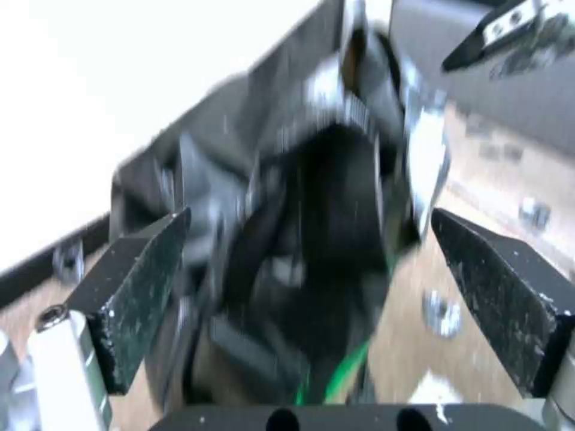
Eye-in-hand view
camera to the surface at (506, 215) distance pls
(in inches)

~24.3 in

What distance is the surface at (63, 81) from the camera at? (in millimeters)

~450 mm

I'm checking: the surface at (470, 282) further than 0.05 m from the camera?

yes

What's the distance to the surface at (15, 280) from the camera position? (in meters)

~0.510 m

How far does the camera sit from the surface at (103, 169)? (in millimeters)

~540 mm

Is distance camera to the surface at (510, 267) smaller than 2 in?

no

